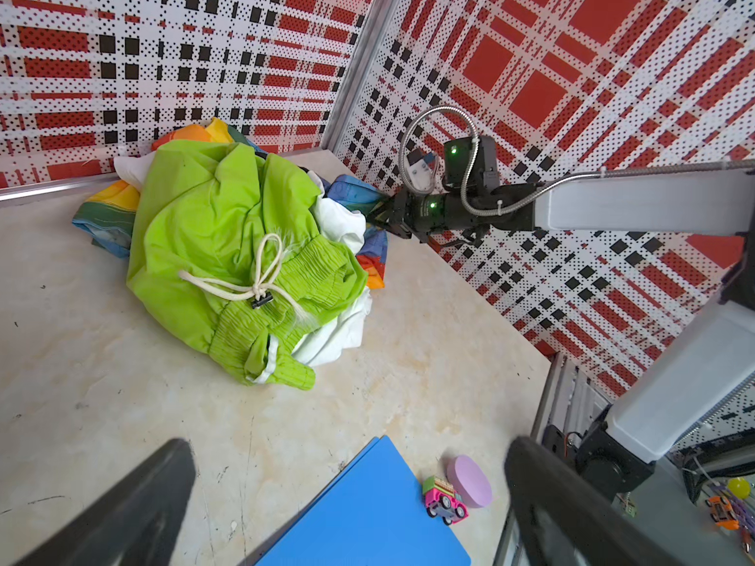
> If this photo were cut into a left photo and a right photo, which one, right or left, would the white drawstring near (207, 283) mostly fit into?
Left.
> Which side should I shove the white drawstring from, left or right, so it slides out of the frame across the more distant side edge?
Left.
